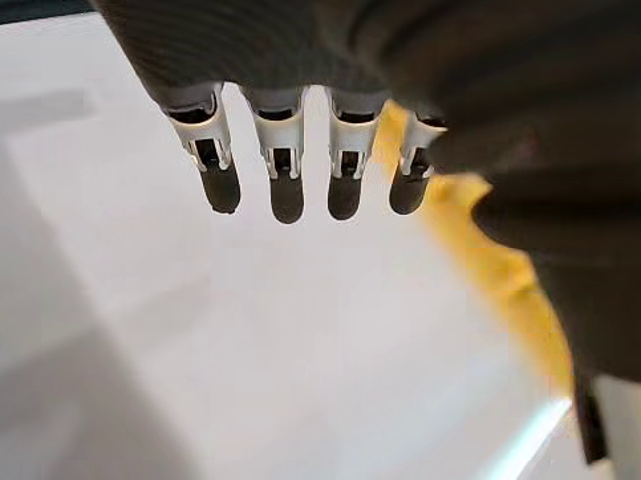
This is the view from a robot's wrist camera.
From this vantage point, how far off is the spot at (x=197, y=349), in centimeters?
Its depth is about 59.6 cm.
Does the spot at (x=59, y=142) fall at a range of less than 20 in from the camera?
no
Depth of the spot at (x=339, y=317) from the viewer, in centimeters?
The camera is 72.3 cm from the spot at (x=339, y=317).
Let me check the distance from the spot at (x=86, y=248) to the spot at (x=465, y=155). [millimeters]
That's roughly 651 mm.
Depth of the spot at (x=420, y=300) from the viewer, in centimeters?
It's about 81.9 cm away.
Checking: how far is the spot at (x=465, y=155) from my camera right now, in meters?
It's 0.076 m away.
